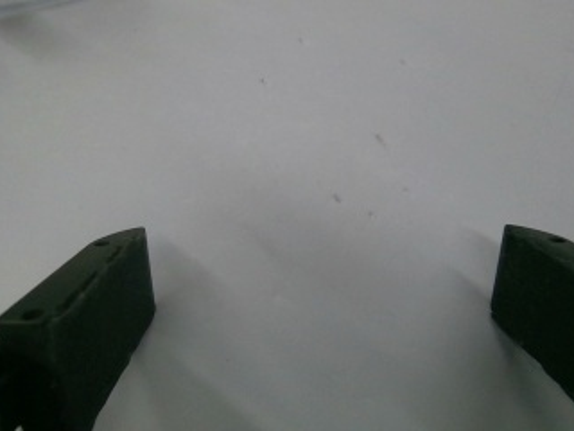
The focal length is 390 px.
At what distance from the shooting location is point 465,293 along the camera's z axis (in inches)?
4.61

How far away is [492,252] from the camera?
0.406 feet

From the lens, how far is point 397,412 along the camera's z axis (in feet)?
0.335

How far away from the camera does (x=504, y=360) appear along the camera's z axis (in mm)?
108

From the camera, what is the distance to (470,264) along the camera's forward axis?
4.78 inches

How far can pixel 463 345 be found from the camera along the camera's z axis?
0.361 ft
